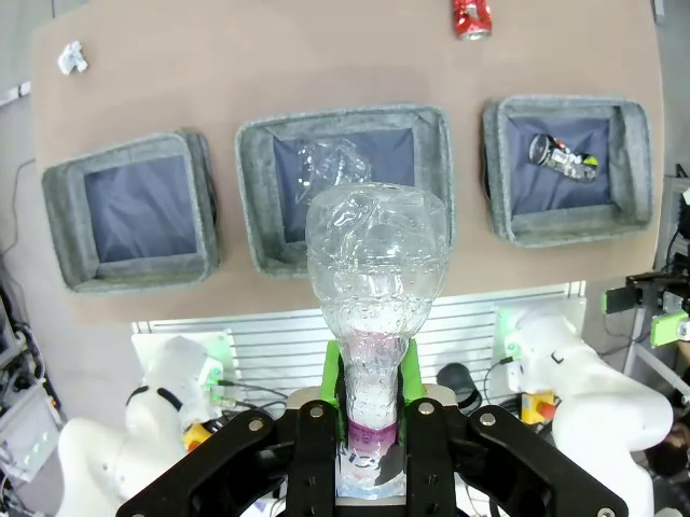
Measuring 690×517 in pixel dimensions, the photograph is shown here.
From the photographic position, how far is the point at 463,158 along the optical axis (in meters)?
0.57

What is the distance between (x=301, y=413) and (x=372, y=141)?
0.51 meters

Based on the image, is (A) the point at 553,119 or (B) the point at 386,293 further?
(A) the point at 553,119

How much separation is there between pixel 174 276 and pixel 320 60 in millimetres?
399

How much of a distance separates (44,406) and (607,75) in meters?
2.88

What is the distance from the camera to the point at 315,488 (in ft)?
0.26

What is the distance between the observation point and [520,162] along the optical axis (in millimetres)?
570

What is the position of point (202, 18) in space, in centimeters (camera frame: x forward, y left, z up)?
(49.2, 22.8, 38.1)

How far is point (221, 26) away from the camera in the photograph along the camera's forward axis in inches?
19.63

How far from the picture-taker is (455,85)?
1.767ft

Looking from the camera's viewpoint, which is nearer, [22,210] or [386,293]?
[386,293]

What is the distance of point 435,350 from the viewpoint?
33.24 inches

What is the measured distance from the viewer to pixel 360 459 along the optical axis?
13.5cm

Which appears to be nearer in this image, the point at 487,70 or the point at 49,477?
the point at 487,70

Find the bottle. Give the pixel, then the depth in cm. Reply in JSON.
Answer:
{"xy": [375, 281], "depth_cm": 12.6}

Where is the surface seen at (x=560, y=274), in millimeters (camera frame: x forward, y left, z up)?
(638, -382, -17)

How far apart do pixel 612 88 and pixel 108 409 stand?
2.48m

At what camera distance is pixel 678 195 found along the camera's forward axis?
132.0 cm
